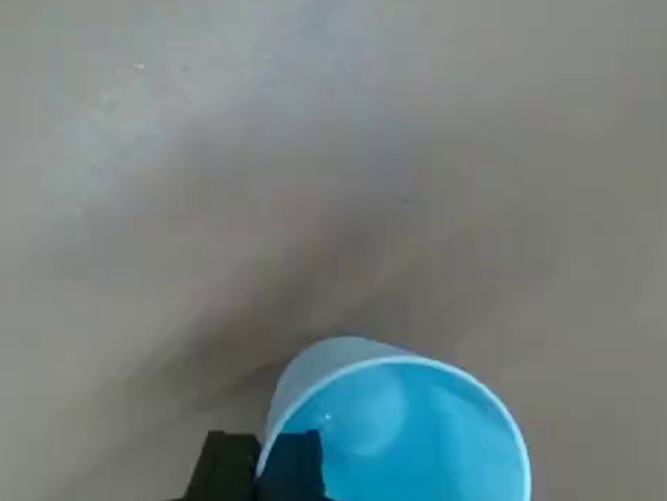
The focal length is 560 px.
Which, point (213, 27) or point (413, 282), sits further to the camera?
point (413, 282)

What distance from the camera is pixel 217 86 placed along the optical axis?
0.708ft

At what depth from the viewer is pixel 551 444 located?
0.877 feet

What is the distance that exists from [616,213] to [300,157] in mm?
141

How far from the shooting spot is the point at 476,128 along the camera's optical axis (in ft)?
0.772

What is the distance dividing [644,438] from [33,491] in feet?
0.948

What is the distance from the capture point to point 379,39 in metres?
0.223

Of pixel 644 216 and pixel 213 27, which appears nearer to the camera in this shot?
pixel 213 27

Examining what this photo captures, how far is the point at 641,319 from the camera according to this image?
263 mm

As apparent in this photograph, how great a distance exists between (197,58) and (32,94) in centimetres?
6.4

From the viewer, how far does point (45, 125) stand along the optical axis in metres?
0.208

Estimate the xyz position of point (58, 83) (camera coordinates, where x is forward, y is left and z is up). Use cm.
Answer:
(20.6, 10.4, 6.3)

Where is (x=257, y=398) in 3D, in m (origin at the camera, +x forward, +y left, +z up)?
(0.239, 0.034, -0.065)

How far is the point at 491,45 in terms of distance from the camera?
9.08 inches

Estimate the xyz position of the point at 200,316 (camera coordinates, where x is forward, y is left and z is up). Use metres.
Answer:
(0.229, 0.056, -0.028)

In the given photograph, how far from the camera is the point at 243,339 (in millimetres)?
234

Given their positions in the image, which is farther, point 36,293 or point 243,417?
point 243,417

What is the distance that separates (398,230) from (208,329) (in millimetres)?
90

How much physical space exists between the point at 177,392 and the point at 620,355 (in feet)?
0.671

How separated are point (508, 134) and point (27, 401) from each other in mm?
231

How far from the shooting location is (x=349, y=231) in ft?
0.767

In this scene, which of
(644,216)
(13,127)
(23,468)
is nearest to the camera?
(13,127)

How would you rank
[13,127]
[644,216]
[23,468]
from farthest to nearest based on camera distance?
[644,216] → [23,468] → [13,127]
